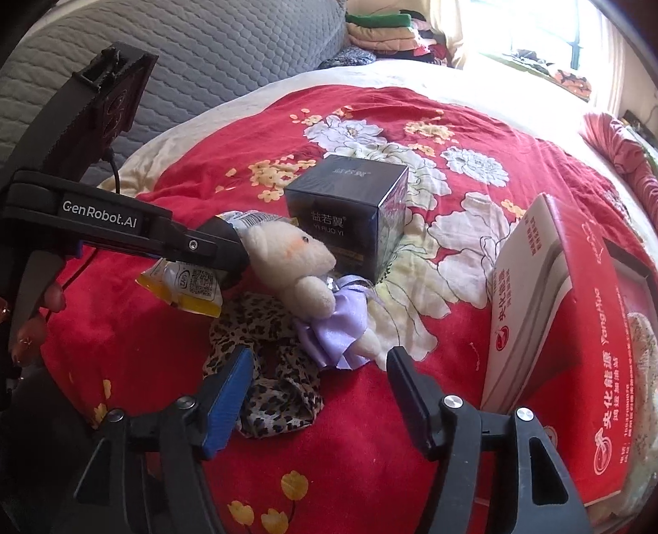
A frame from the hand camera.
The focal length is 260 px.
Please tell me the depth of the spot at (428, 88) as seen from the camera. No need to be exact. About 0.64m
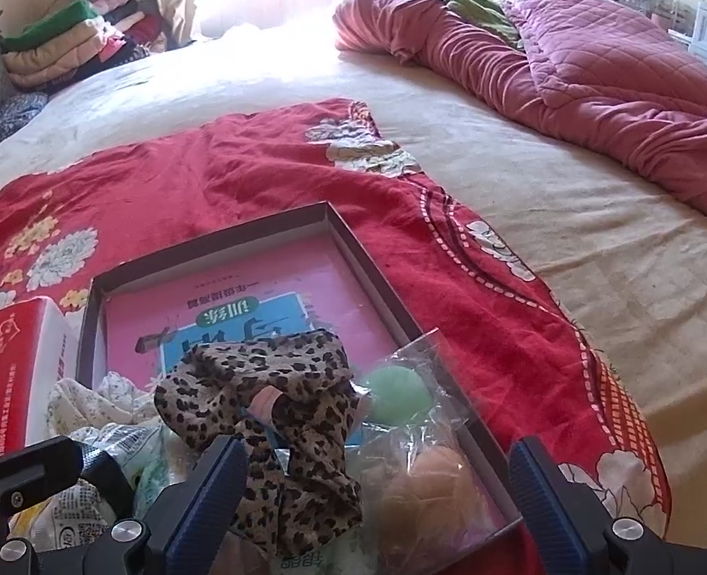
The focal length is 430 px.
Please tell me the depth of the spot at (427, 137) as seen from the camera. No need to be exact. About 0.58m
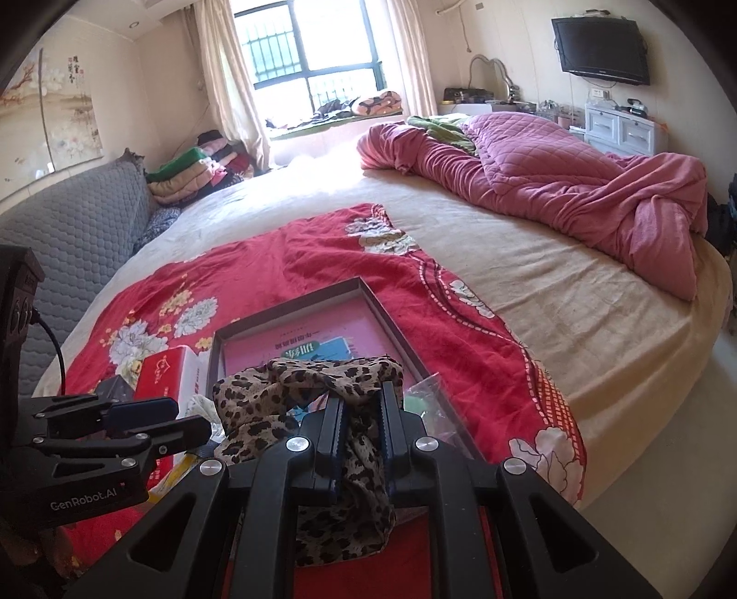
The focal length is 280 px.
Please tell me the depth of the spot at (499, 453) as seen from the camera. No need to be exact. About 0.20m
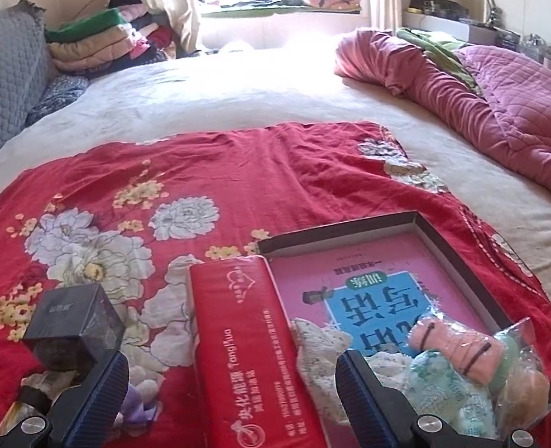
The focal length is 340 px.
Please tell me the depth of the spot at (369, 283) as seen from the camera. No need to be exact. About 0.37m
